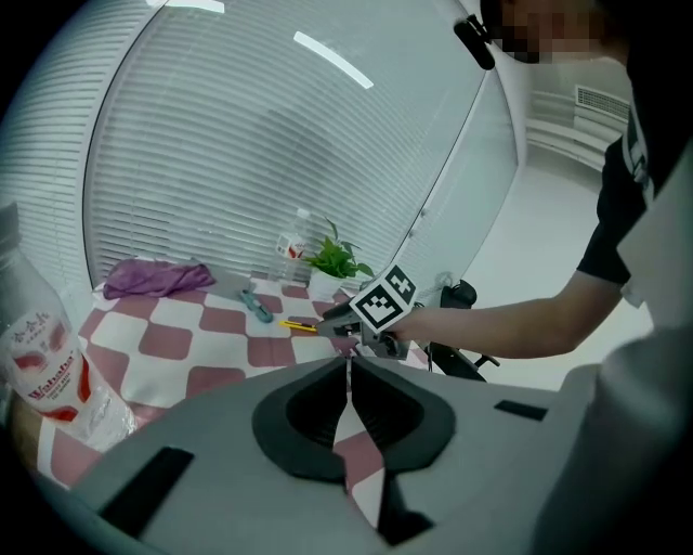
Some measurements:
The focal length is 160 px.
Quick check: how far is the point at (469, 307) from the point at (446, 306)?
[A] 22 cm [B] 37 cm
B
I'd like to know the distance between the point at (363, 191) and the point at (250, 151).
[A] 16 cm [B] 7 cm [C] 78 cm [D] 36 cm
D
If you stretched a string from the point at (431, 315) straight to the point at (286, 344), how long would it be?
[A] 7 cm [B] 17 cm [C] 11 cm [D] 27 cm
D
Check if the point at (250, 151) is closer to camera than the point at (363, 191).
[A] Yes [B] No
A
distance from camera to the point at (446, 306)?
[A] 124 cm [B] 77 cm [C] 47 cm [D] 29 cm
A
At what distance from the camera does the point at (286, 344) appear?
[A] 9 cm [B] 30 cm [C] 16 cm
B
